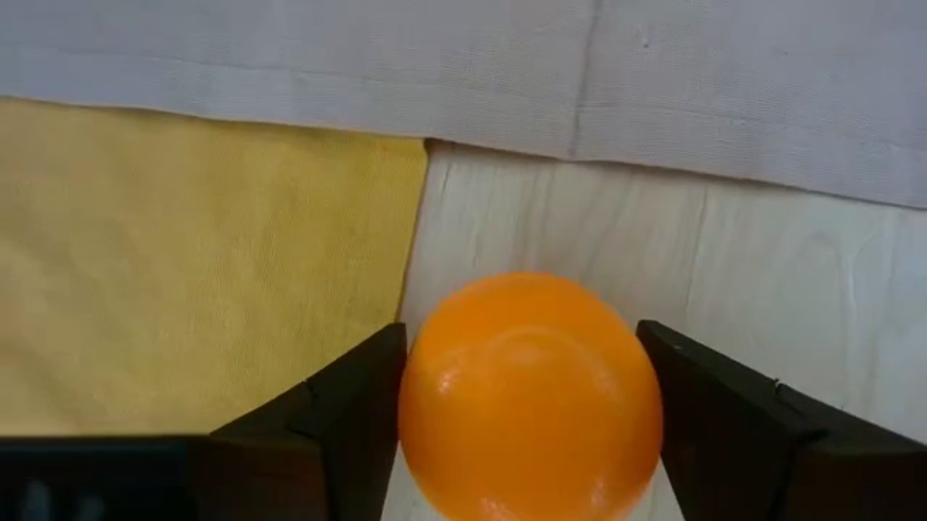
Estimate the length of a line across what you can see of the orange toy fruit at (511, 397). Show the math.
Physical size ≈ 4.7 cm
Opposite edges: (400, 397), (659, 397)
Size in the image = 659 - 400 = 259 px
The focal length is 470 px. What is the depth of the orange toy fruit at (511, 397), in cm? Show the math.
Distance from the camera = focal length × physical size / size in the image = 470 × 4.7 / 259 = 8.5 cm
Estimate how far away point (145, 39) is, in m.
0.126
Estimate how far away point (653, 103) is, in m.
0.119
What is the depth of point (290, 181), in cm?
12.2
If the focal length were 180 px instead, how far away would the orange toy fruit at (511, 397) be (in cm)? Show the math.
Distance from the camera = focal length × physical size / size in the image = 180 × 4.7 / 259 = 3.3 cm
